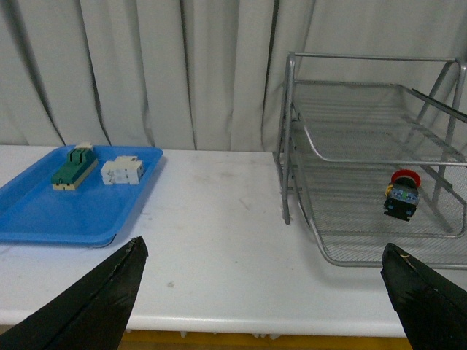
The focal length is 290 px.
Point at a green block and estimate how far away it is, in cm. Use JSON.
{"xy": [74, 166], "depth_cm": 62.1}
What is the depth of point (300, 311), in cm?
36.3
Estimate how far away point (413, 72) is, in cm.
62.3
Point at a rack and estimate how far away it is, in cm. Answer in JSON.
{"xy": [290, 131], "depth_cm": 51.2}
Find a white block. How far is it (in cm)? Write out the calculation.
Location: (122, 171)
Endpoints: (101, 170), (144, 170)
Span in the image = 144 - 101 = 43 px
Physical span ~ 8.6 cm
Depth = focal length * physical span / span in the image = 290 * 8.6 / 43 = 58.0 cm
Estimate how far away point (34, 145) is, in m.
0.753
